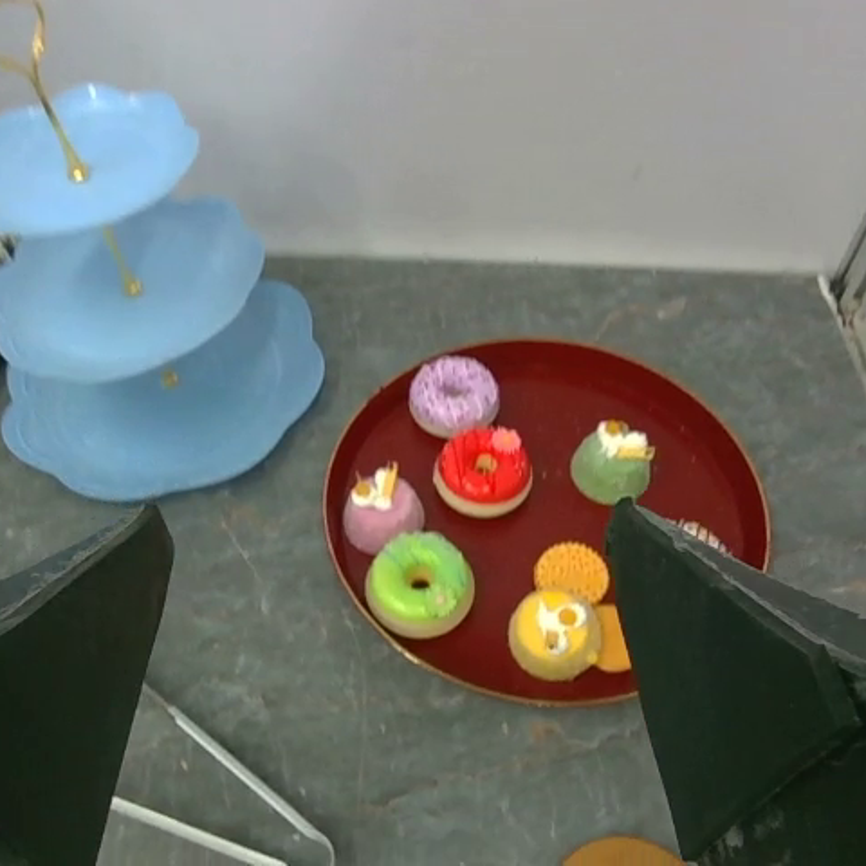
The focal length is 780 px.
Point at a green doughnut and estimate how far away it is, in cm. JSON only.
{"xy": [417, 576], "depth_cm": 50.5}
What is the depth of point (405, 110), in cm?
66.1
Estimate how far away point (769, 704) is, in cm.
8.7
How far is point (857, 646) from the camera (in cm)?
8.1
